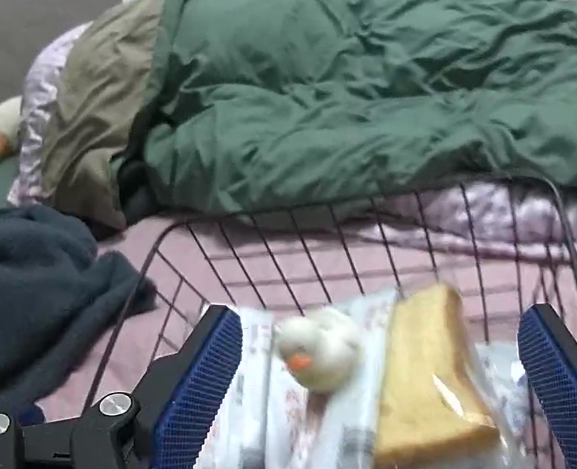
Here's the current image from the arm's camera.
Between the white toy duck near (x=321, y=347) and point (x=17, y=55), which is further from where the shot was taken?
point (x=17, y=55)
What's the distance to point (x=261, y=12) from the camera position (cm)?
75.6
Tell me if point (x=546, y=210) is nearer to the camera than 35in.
Yes.
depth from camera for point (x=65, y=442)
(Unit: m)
0.078
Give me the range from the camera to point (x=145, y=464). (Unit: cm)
7.5
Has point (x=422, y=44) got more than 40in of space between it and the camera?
No.
